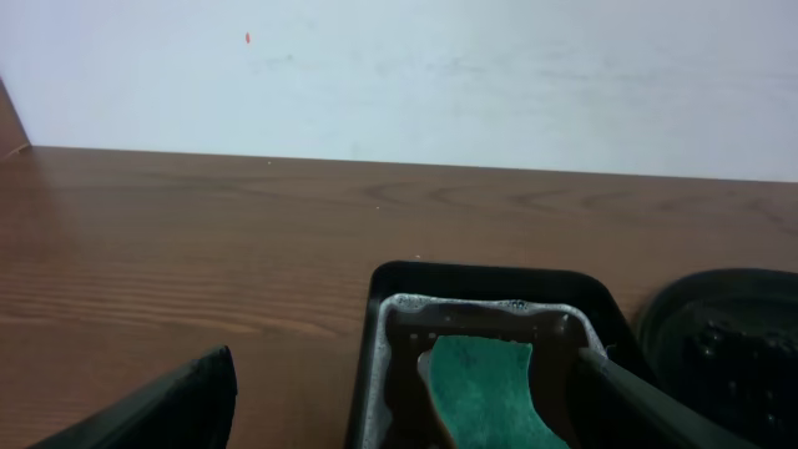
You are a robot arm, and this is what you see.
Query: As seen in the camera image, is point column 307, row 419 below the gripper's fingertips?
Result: Yes
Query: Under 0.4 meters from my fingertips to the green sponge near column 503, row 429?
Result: Yes
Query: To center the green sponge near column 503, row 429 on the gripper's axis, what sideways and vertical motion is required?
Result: 0.058 meters right, 0.135 meters down
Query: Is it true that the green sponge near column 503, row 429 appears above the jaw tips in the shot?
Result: No
